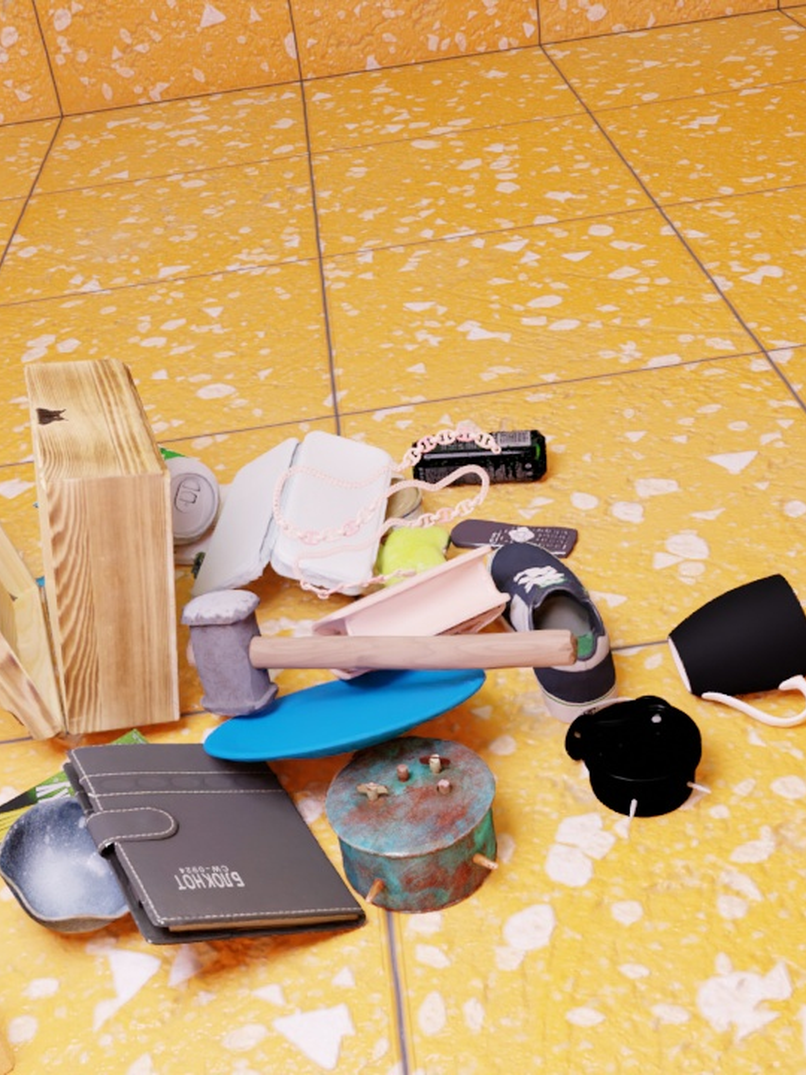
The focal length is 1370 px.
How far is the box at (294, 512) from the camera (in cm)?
128.8
